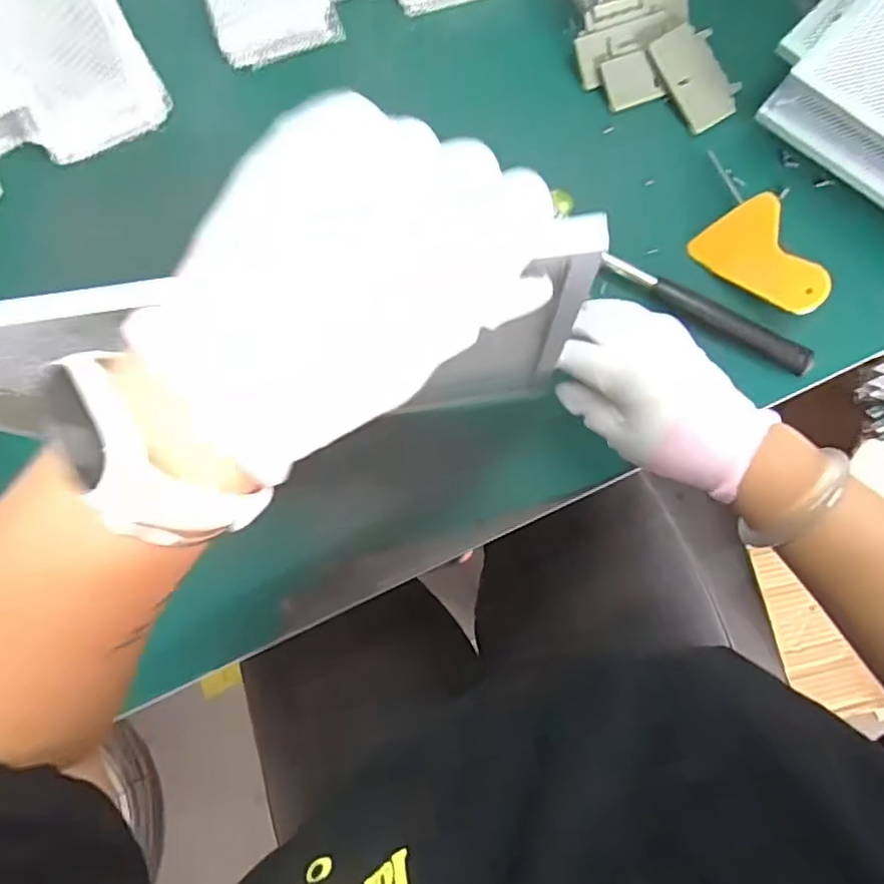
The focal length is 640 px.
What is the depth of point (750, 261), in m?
0.50
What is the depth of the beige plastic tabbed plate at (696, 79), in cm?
54.5
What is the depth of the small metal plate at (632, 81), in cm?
54.9
